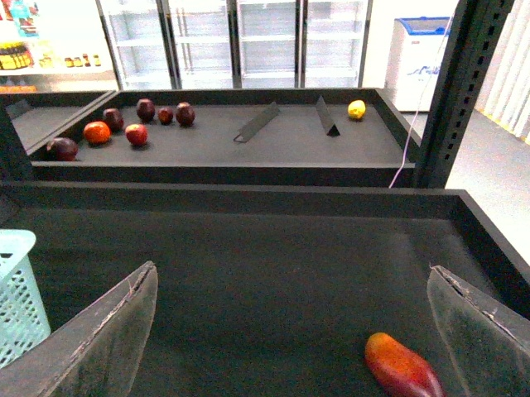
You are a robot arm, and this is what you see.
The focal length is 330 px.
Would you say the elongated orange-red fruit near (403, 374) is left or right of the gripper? right
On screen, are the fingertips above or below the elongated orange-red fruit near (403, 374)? Above
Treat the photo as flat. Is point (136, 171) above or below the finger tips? Above
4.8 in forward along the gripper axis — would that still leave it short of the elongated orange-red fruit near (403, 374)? Yes
